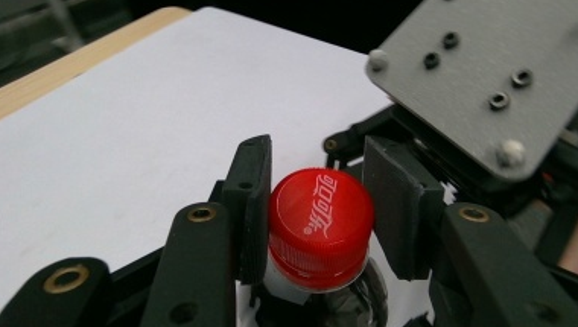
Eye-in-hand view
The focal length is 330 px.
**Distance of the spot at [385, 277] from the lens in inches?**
10.8 inches.

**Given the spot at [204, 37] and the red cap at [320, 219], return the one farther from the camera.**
The spot at [204, 37].

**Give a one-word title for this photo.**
Grasping

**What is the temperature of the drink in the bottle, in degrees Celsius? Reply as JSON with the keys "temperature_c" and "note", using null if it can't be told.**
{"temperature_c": null, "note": "The temperature can't be told from a photo."}

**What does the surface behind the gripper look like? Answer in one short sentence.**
It is a flat white surface with a light wood-coloured edge.

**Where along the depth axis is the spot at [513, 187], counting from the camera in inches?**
4.8 inches.

